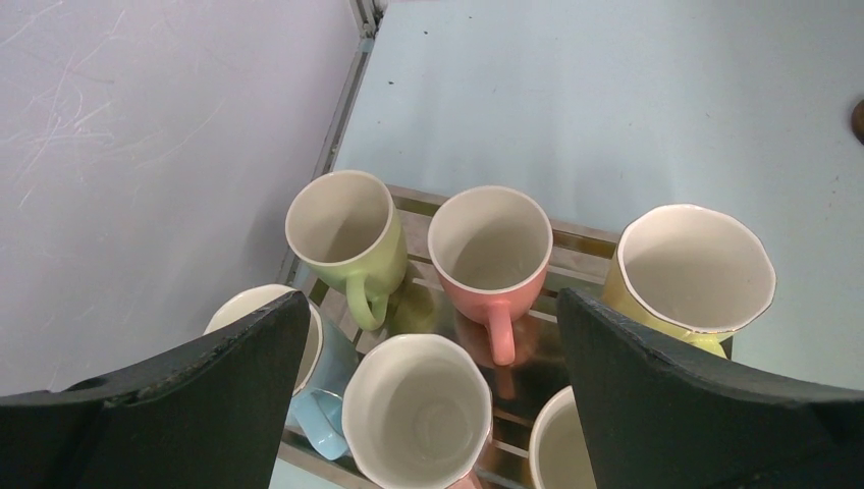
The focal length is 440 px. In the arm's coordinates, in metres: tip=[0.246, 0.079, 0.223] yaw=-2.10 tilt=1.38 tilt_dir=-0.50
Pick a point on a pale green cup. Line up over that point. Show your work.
Pale green cup: pixel (343, 226)
Spot straight below the gripper: (465, 374)
Gap right in the picture ≈ -0.105 m
Gap up in the picture ≈ 0.142 m
Picture right, in the arm's axes = (cos(yaw), sin(yaw)) = (cos(-2.10), sin(-2.10)) = (-0.505, -0.863)
Picture up, in the arm's axes = (-sin(yaw), cos(yaw)) = (0.863, -0.505)
Move = gap right × picture right + gap up × picture up = -0.105 × (-0.505, -0.863) + 0.142 × (0.863, -0.505) = (0.176, 0.019) m
Goal = tip + move = (0.246, 0.079) + (0.176, 0.019) = (0.422, 0.098) m
Length of the move = √(0.176² + 0.019²) = 0.177 m
Lined up before moving (within 0.02 m)? 0.177 ≥ 0.02, so no
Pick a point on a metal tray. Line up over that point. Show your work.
Metal tray: pixel (526, 382)
Spot straight below the gripper: (465, 374)
Gap right in the picture ≈ 0.036 m
Gap up in the picture ≈ 0.016 m
Picture right, in the arm's axes = (cos(yaw), sin(yaw)) = (cos(-2.10), sin(-2.10)) = (-0.505, -0.863)
Picture up, in the arm's axes = (-sin(yaw), cos(yaw)) = (0.863, -0.505)
Move = gap right × picture right + gap up × picture up = 0.036 × (-0.505, -0.863) + 0.016 × (0.863, -0.505) = (-0.004, -0.039) m
Goal = tip + move = (0.246, 0.079) + (-0.004, -0.039) = (0.242, 0.040) m
Length of the move = √((-0.004)² + (-0.039)²) = 0.039 m
Lined up before moving (within 0.02 m)? 0.039 ≥ 0.02, so no
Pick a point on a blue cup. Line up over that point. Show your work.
Blue cup: pixel (328, 364)
Spot straight below the gripper: (465, 374)
Gap right in the picture ≈ -0.085 m
Gap up in the picture ≈ 0.012 m
Picture right, in the arm's axes = (cos(yaw), sin(yaw)) = (cos(-2.10), sin(-2.10)) = (-0.505, -0.863)
Picture up, in the arm's axes = (-sin(yaw), cos(yaw)) = (0.863, -0.505)
Move = gap right × picture right + gap up × picture up = -0.085 × (-0.505, -0.863) + 0.012 × (0.863, -0.505) = (0.053, 0.067) m
Goal = tip + move = (0.246, 0.079) + (0.053, 0.067) = (0.299, 0.146) m
Length of the move = √(0.053² + 0.067²) = 0.085 m
Lined up before moving (within 0.02 m)? 0.085 ≥ 0.02, so no
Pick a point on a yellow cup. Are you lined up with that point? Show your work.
Yellow cup: pixel (691, 279)
Spot straight below the gripper: (465, 374)
Gap right in the picture ≈ 0.152 m
Gap up in the picture ≈ 0.068 m
Picture right, in the arm's axes = (cos(yaw), sin(yaw)) = (cos(-2.10), sin(-2.10)) = (-0.505, -0.863)
Picture up, in the arm's axes = (-sin(yaw), cos(yaw)) = (0.863, -0.505)
Move = gap right × picture right + gap up × picture up = 0.152 × (-0.505, -0.863) + 0.068 × (0.863, -0.505) = (-0.018, -0.166) m
Goal = tip + move = (0.246, 0.079) + (-0.018, -0.166) = (0.228, -0.087) m
Length of the move = √((-0.018)² + (-0.166)²) = 0.167 m
Lined up (within 0.02 m)? 0.167 ≥ 0.02, so no
